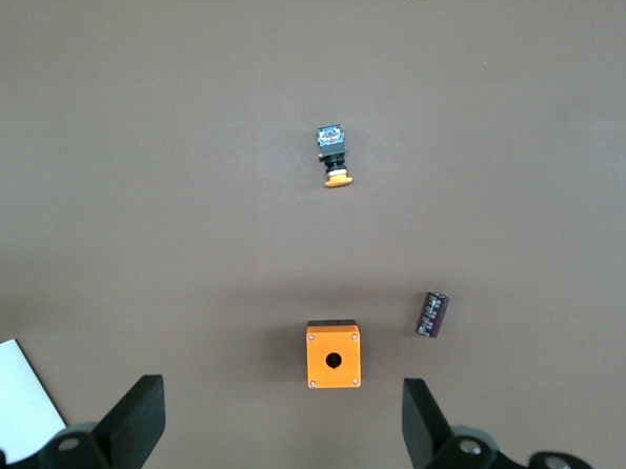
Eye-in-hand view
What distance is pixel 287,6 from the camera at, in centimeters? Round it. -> Approximately 57 cm
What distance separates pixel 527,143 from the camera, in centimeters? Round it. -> Approximately 58 cm
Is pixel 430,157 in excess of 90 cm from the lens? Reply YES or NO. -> NO
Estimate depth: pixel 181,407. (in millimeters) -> Approximately 624 mm
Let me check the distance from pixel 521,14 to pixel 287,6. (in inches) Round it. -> Approximately 13 in
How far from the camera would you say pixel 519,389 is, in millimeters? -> Approximately 612 mm
